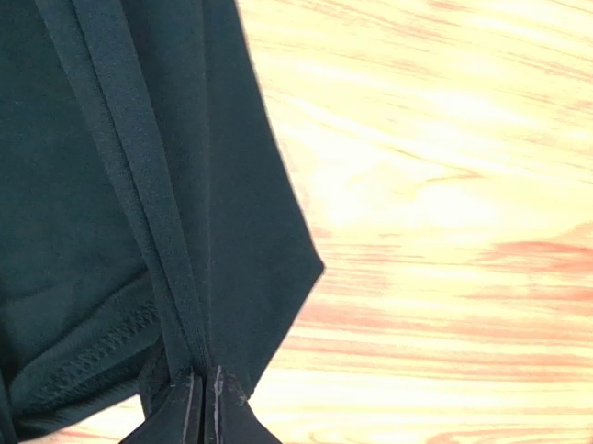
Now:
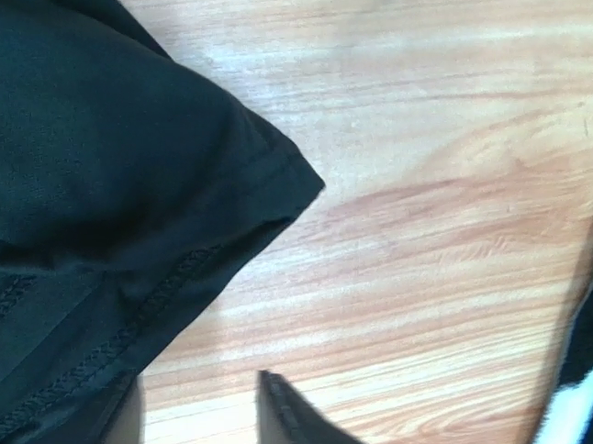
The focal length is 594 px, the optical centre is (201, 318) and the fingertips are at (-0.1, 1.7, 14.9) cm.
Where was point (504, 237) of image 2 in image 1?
out of view
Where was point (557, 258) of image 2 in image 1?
out of view
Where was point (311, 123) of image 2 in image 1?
[512, 175]
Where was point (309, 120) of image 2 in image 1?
[511, 172]
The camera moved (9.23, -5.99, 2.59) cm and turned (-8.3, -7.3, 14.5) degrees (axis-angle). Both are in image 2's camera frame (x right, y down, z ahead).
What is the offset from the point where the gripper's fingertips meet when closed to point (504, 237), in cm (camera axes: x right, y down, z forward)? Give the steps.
In image 1: out of view, so can't triangulate
Depth ≈ 19.5 cm
Right of the camera = (x − centre x) × depth ÷ focal length = (504 − 201) × 19.5 ÷ 594 = 9.9 cm
Down from the camera = (y − centre y) × depth ÷ focal length = (237 − 318) × 19.5 ÷ 594 = -2.7 cm
Offset = (right, down, depth) − fingertips = (9.9, -2.7, 19.5) − (-0.1, 1.7, 14.9) = (10.0, -4.4, 4.6) cm
Between the fingers? no
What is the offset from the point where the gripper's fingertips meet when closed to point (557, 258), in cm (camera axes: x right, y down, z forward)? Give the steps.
In image 1: out of view, so can't triangulate
Depth ≈ 20.1 cm
Right of the camera ≈ 12.2 cm
Down from the camera ≈ -2.0 cm
Offset = (right, down, depth) − fingertips = (12.2, -2.0, 20.1) − (-0.1, 1.7, 14.9) = (12.3, -3.7, 5.2) cm
Between the fingers? no
